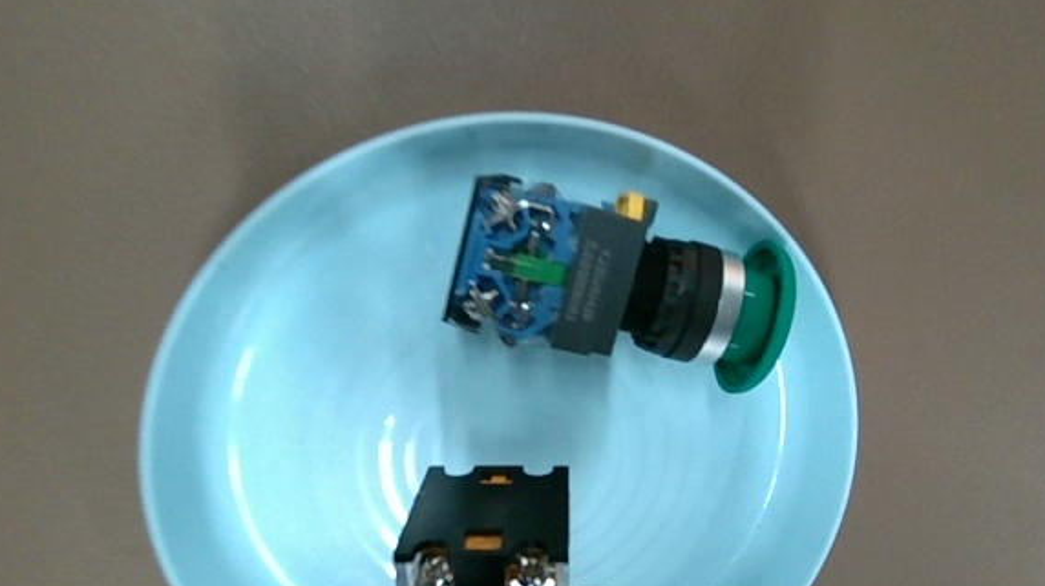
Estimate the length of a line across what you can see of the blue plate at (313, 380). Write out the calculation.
True span: about 17.8 cm
Edges: (144, 409), (855, 402)
Span in pixels = sqrt((855 - 144)^2 + (409 - 402)^2) = 711 px
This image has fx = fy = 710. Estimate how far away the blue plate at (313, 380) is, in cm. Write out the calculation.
Depth = focal length * true span / span in pixels = 710 * 17.8 / 711 = 17.8 cm
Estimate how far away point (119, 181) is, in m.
0.168
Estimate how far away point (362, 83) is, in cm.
16.8
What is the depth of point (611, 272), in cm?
15.8
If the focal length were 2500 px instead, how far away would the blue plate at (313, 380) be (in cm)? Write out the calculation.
Depth = focal length * true span / span in pixels = 2500 * 17.8 / 711 = 62.6 cm
